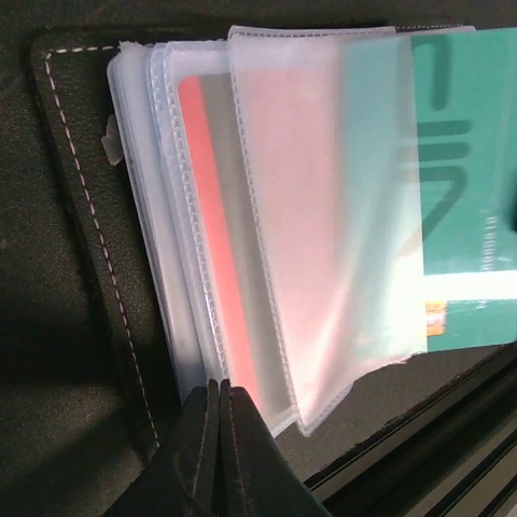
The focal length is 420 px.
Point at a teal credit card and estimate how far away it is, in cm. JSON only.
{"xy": [485, 85], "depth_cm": 9.6}
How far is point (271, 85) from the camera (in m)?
0.085
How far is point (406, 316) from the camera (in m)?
0.114
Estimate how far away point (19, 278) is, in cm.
8.0
